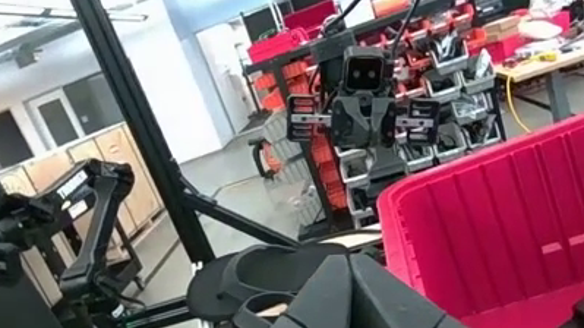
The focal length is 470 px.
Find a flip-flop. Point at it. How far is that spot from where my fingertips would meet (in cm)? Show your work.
Where the fingertips would meet: at (344, 272), depth: about 10.9 cm
Flip-flop: at (272, 268), depth: about 77.9 cm
Forward = object depth - fingertip depth = 77.9 - 10.9 = 67.0 cm
Right of the fingertips: about -5.3 cm
Down from the fingertips: about 10.7 cm
Straight-line distance = sqrt(forward^2 + right^2 + down^2) = sqrt(67.0^2 + (-5.3)^2 + 10.7^2) = 68.1 cm
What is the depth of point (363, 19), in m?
2.14
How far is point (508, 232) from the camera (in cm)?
54.8
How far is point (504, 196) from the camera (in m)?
0.54
